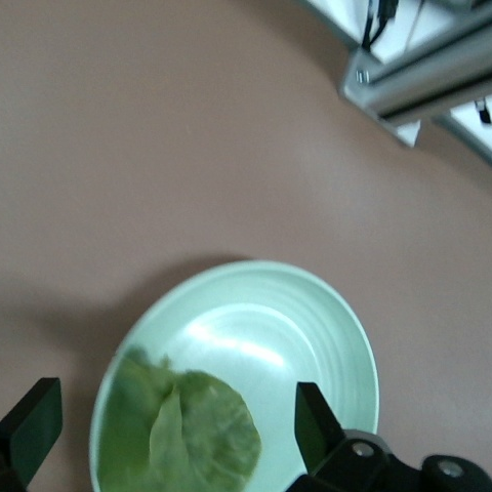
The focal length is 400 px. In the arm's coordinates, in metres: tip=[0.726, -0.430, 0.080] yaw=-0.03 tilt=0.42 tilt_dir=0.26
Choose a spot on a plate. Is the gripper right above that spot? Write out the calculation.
Plate: pixel (263, 325)
Where the gripper would land: (142, 365)
Error right in the image ≈ 0.085 m
Error up in the image ≈ 0.015 m
Image right, in the arm's axes = (cos(yaw), sin(yaw)) = (cos(-0.03), sin(-0.03)) = (1.000, -0.030)
Image up, in the arm's axes = (-sin(yaw), cos(yaw)) = (0.030, 1.000)
Move = error right × image right + error up × image up = 0.085 × (1.000, -0.030) + 0.015 × (0.030, 1.000) = (0.085, 0.012) m
Target = tip + move = (0.726, -0.430) + (0.085, 0.012) = (0.811, -0.418) m
Length of the move = √(0.085² + 0.012²) = 0.086 m
Lined up (within 0.02 m)? 0.086 ≥ 0.02, so no
